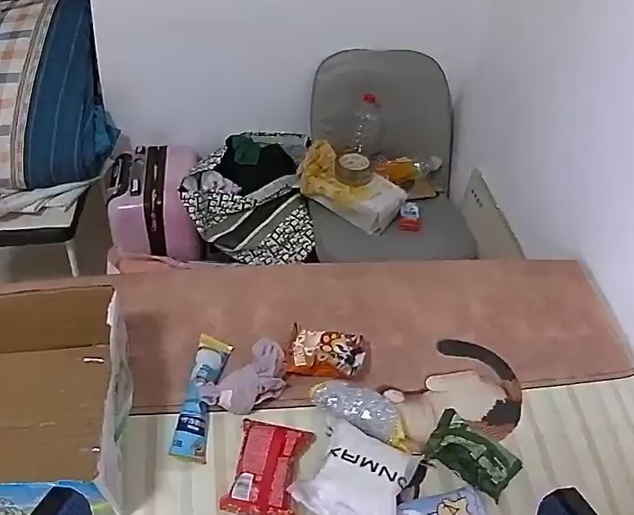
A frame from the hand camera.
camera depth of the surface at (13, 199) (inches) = 51.0
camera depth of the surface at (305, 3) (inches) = 51.2
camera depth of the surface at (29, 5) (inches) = 52.2
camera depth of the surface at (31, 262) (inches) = 71.6
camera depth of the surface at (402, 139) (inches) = 58.6
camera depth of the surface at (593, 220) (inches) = 35.9
